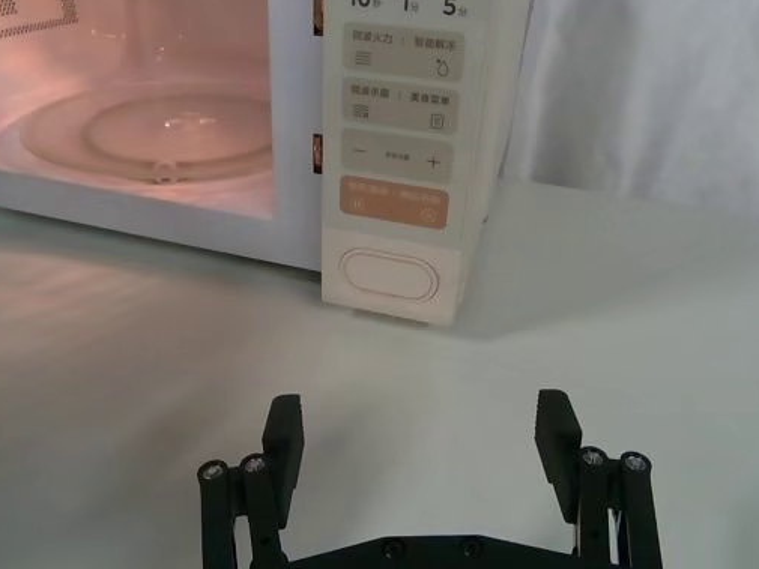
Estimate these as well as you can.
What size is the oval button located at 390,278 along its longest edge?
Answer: around 0.057 metres
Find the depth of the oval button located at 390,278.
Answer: around 0.337 metres
